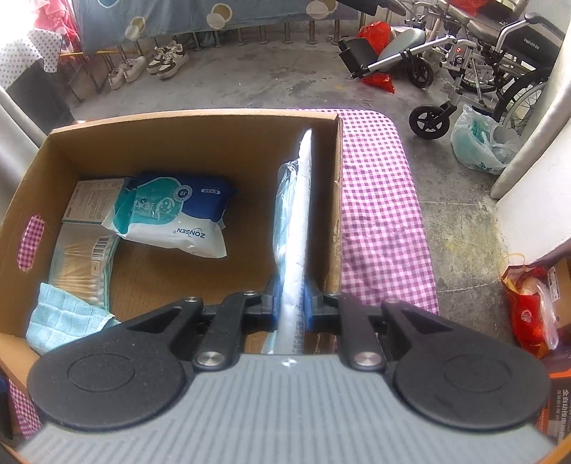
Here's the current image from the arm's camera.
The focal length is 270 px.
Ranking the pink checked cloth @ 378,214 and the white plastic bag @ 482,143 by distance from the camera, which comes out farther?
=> the white plastic bag
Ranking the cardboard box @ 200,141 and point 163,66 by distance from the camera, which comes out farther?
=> point 163,66
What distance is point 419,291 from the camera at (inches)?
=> 9.9 in
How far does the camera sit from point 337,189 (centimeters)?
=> 17.3 cm
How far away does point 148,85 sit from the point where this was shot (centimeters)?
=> 126.6 cm
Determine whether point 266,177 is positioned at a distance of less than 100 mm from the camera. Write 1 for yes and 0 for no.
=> 0
